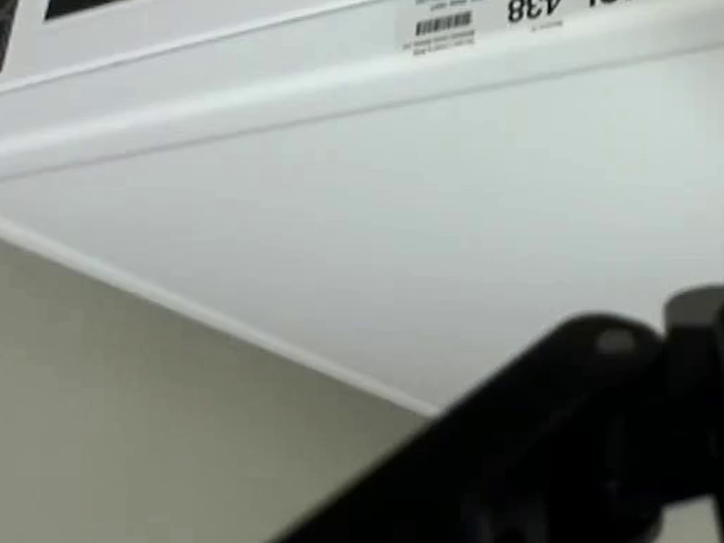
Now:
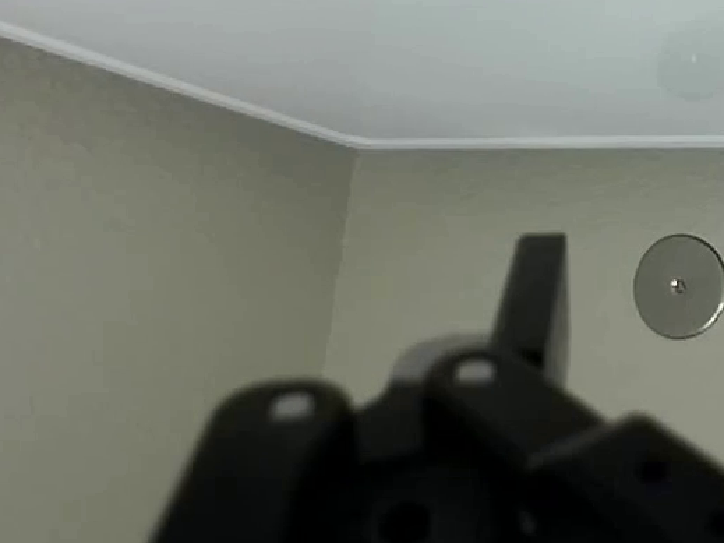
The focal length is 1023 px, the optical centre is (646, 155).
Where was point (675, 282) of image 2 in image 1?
out of view
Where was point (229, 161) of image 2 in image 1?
[342, 442]
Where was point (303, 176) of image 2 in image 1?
hidden
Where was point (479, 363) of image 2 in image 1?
on the gripper
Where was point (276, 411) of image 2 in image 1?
on the gripper
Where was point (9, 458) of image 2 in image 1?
out of view
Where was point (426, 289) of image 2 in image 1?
out of view
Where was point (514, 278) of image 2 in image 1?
on the gripper
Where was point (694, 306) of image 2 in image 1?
out of view
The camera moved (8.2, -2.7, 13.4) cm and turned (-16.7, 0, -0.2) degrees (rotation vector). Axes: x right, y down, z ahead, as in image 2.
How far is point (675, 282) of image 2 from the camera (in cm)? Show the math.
Match in image 1: out of view, so can't triangulate
Depth: about 104.5 cm
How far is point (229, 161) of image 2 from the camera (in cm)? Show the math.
Match in image 1: (342, 442)
Lens distortion: small
With the camera's turn undone = (342, 442) rotated by (16.7, 0, 0.2) degrees = (353, 136)
Shift in x = 353 - 229 = 124 px
Pixels from centre = 353 - 646 = -293 px
Depth = (focal length * move right - pixels from centre * move ahead) / shift = (1023 * 8.2 - (-293) * 13.4) / 124 = (8388.6 - (-3926.2)) / 124 = 12314.8 / 124 = 99.3 cm
